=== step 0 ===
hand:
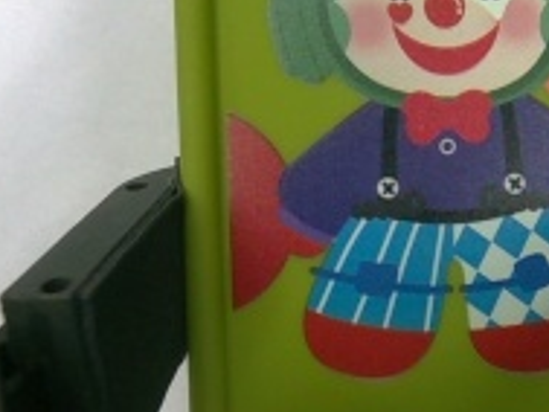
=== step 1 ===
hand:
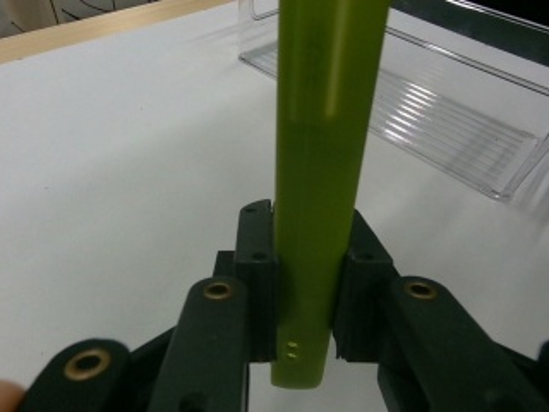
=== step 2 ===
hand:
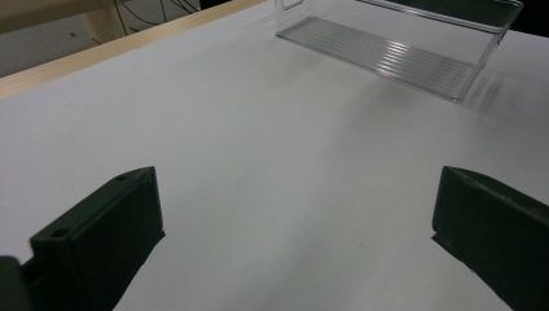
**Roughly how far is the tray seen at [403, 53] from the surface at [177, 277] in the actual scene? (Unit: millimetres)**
about 350 mm

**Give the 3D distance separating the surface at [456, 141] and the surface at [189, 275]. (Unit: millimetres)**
about 249 mm

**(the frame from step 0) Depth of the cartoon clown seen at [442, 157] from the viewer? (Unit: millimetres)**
about 78 mm

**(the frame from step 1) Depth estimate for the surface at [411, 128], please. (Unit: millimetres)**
about 289 mm

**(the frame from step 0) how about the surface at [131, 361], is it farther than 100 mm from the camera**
nope

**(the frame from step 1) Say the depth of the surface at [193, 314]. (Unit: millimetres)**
about 64 mm

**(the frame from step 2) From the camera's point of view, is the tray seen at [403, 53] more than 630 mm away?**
nope

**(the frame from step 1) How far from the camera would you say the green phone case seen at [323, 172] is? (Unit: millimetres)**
about 69 mm

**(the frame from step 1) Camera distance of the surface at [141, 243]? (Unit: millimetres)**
about 196 mm

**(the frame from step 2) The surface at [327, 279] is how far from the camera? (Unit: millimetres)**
about 167 mm

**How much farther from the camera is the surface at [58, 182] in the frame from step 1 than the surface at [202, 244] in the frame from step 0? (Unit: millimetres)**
133 mm

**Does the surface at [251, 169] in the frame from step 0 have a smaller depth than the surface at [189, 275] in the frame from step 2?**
yep

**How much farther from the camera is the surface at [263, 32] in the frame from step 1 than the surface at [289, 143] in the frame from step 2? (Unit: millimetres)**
85 mm

